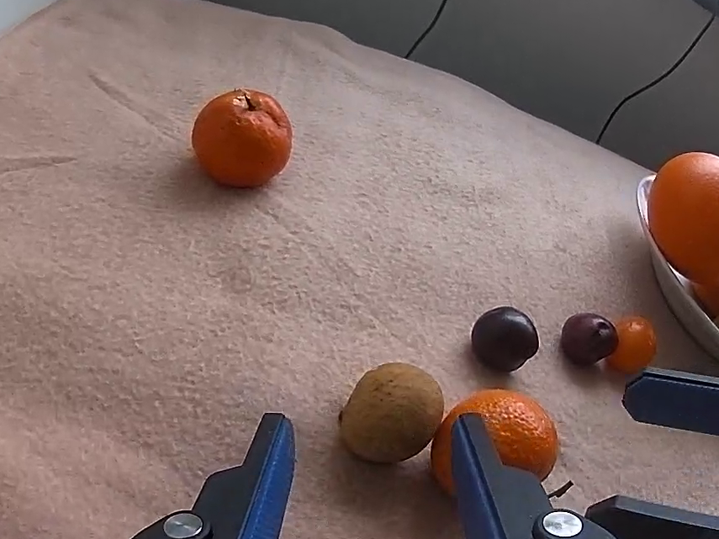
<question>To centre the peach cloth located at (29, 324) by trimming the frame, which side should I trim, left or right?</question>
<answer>right</answer>
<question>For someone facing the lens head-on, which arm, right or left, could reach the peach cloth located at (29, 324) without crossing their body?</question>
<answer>right</answer>
